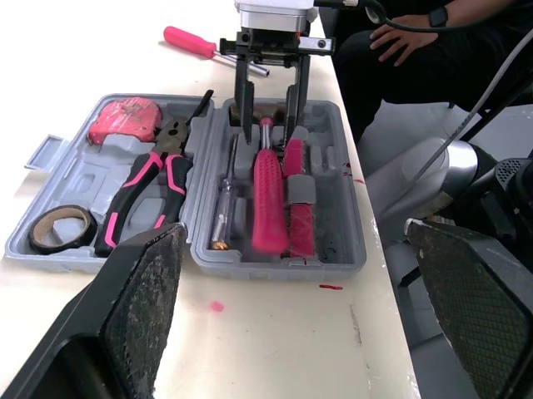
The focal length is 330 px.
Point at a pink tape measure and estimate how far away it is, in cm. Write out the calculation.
Pixel: (126, 119)
Opposite edges: (93, 122), (161, 118)
Apparent size = √((161 - 93)² + (122 - 118)²) = 68 px
Physical size ≈ 6.1 cm
Depth = focal length × physical size / apparent size = 330 × 6.1 / 68 = 29.6 cm
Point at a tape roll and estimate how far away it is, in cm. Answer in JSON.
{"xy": [57, 227], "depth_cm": 22.7}
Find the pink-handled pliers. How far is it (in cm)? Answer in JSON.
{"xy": [173, 189], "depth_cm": 25.3}
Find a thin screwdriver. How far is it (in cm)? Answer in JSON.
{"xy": [226, 209], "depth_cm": 24.9}
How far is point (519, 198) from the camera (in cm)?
28.9
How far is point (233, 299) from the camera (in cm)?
21.1
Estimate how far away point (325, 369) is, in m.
0.190
